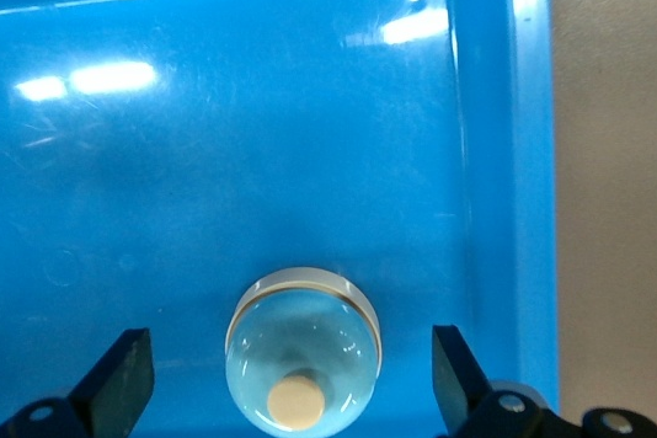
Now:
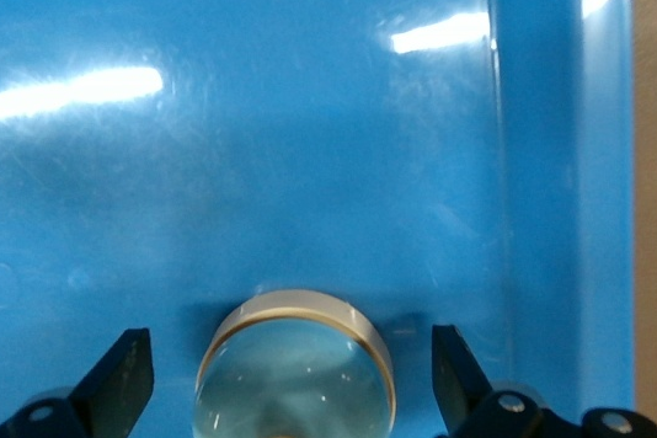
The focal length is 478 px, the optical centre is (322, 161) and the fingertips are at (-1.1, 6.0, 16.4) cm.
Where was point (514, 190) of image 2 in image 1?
[472, 187]
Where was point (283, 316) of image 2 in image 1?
[291, 288]
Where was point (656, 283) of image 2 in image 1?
[583, 258]
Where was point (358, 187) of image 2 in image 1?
[351, 185]
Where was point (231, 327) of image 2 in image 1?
[250, 299]
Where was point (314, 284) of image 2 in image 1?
[316, 261]
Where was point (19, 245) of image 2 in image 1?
[78, 234]
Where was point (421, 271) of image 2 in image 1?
[401, 250]
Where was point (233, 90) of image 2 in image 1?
[245, 103]
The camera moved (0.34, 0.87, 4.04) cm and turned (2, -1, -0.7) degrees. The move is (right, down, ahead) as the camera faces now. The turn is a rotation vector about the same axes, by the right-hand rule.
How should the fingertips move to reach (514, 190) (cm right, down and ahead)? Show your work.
In image 1: (472, 187)
Lens distortion: small
Without the rotation = (472, 187) rotated by (-2, 1, 0.7) degrees = (481, 206)
Parallax in x = 481 - 514 = -33 px
Pixels from centre = 481 - 322 = 159 px
Depth = (focal length * move right - pixels from centre * move ahead) / parallax = (478 * 0.34 - 159 * 4.04) / (-33) = (162.52 - 642.36) / (-33) = -479.84 / (-33) = 14.5 cm
Right of the camera = (x - centre x) * depth / focal length = (514 - 322) * 14.5 / 478 = 5.8 cm
Down from the camera = (y - centre y) * depth / focal length = (190 - 161) * 14.5 / 478 = 0.9 cm
From the fingertips = (right, down, depth) - fingertips = (5.8, 0.9, 14.5) - (-1.1, 6.0, 16.4) = (6.9, -5.1, -1.9) cm
Would closing now pinch that exact spot? no
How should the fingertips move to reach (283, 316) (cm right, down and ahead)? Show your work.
In image 1: (291, 288)
Lens distortion: small, but the point shifts too little to triangulate reliably
Estimated depth: about 14.7 cm
Right of the camera = (x - centre x) * depth / focal length = (283 - 322) * 14.7 / 478 = -1.2 cm
Down from the camera = (y - centre y) * depth / focal length = (316 - 161) * 14.7 / 478 = 4.8 cm
From the fingertips = (right, down, depth) - fingertips = (-1.2, 4.8, 14.7) - (-1.1, 6.0, 16.4) = (-0.1, -1.2, -1.7) cm
Would closing now pinch that exact spot? maybe
